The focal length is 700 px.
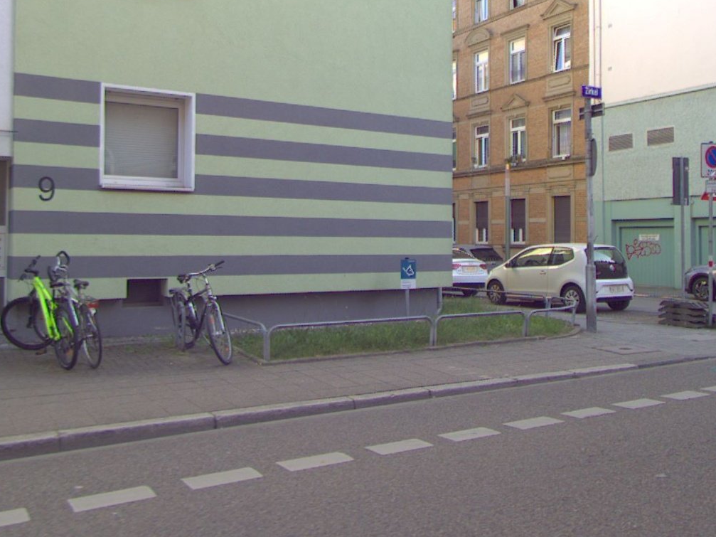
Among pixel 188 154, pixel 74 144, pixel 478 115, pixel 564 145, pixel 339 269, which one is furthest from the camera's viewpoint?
pixel 478 115

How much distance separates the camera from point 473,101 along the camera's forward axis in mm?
31748

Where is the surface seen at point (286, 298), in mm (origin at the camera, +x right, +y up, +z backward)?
(-1133, -438, -10969)

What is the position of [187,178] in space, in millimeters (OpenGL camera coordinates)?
(-2442, 1246, -9882)

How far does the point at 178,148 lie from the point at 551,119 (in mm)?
21487

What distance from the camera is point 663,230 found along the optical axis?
2449cm

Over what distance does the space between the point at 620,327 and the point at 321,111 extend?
592cm

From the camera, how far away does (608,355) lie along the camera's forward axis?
919 centimetres

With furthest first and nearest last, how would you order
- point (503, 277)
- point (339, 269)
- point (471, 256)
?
point (471, 256), point (503, 277), point (339, 269)

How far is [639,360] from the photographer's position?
354 inches

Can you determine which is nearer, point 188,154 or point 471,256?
point 188,154

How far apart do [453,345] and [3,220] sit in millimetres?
6111

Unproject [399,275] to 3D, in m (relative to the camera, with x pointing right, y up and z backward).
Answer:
(0.67, -0.10, -11.23)

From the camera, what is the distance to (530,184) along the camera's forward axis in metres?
29.0

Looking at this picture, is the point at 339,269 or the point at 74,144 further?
the point at 339,269

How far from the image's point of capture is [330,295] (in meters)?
11.3

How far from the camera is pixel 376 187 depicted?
11.6 meters

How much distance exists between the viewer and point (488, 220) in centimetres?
3127

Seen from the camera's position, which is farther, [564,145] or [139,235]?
[564,145]

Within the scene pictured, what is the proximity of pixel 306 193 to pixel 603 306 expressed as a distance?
26.1 ft

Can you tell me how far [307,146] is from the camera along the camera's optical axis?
10831 mm

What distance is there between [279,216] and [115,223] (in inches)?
96.4

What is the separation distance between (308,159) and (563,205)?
1931 centimetres
